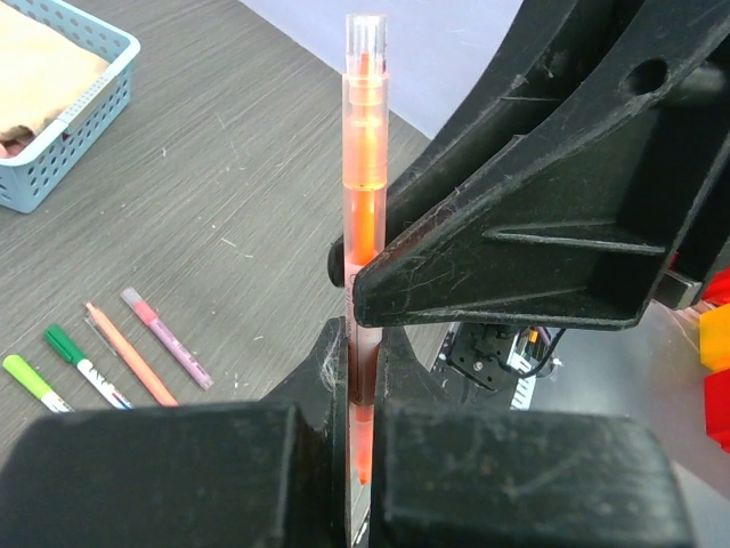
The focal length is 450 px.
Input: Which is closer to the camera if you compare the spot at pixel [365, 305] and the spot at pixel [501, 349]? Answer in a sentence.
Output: That's the spot at pixel [365, 305].
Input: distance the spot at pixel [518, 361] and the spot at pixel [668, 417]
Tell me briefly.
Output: Approximately 10.0 inches.
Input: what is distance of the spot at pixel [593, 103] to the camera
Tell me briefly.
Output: Depth: 3.9 inches.
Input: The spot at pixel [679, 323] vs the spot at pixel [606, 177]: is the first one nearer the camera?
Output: No
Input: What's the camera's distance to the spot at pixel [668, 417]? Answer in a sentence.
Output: It's roughly 24.3 inches from the lens.
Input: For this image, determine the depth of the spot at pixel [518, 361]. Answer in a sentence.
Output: It's about 22.0 inches away.
